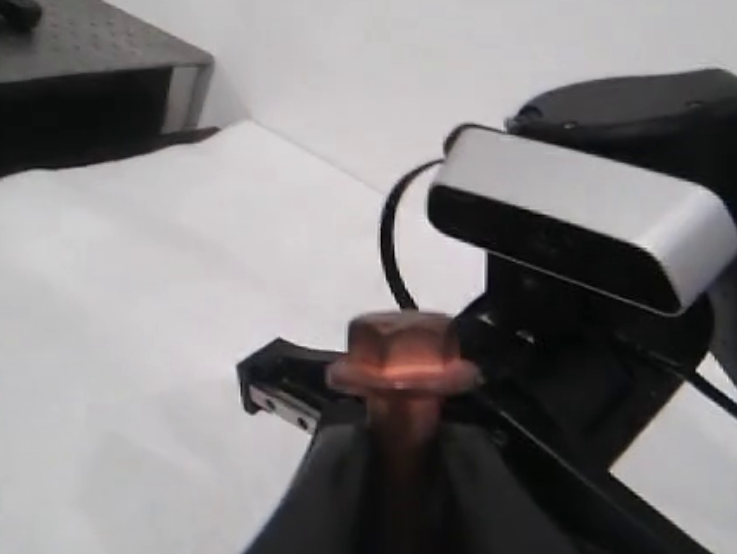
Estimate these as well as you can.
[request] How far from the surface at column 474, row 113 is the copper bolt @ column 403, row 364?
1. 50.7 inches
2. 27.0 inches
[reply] 2. 27.0 inches
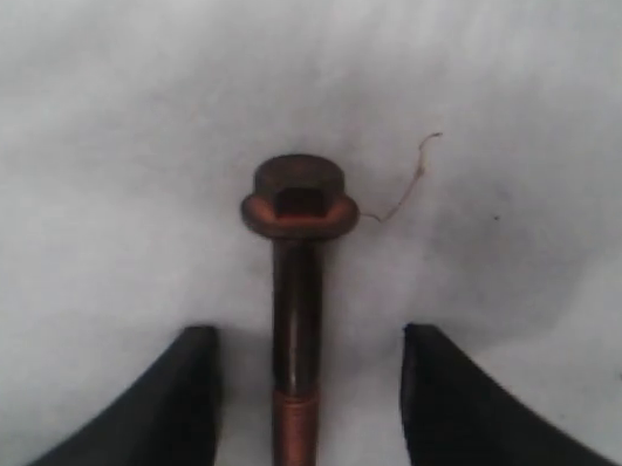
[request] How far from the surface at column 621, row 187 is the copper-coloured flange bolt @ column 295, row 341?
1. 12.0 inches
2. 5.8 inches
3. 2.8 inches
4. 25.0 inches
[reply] 3. 2.8 inches
